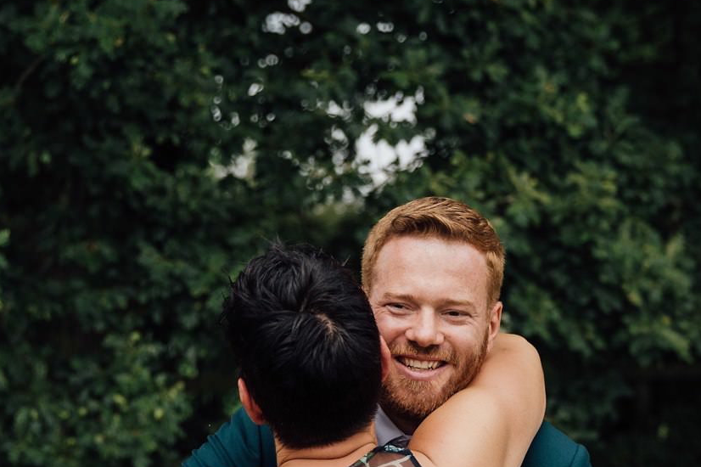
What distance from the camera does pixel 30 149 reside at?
707 cm

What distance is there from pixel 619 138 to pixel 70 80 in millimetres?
2861

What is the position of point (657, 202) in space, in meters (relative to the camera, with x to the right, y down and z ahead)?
(1.64, -0.17, 7.78)

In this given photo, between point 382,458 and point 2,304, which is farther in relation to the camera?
point 2,304

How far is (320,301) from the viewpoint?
233 cm

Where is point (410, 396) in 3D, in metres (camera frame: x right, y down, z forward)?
(0.11, 0.30, 2.72)

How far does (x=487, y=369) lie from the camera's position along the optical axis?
2.68 metres

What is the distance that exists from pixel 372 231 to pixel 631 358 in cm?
586

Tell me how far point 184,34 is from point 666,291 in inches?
110

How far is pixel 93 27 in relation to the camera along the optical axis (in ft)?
22.2

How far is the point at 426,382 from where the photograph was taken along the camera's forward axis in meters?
2.70

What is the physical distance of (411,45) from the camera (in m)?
7.34

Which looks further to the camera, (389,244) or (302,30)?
(302,30)

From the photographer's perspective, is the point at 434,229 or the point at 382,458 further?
the point at 434,229

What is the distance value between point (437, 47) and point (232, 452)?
4832 millimetres

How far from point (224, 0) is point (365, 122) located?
3.13 ft

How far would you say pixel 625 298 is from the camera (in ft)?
25.3

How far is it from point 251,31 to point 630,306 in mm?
2433

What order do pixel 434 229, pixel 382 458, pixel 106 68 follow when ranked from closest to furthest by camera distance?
pixel 382 458 < pixel 434 229 < pixel 106 68

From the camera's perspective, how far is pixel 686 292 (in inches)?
301

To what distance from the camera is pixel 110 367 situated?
7212 mm

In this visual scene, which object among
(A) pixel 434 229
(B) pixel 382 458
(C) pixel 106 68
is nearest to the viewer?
(B) pixel 382 458

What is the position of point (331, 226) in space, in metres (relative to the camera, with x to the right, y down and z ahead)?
(-0.10, -0.04, 8.05)
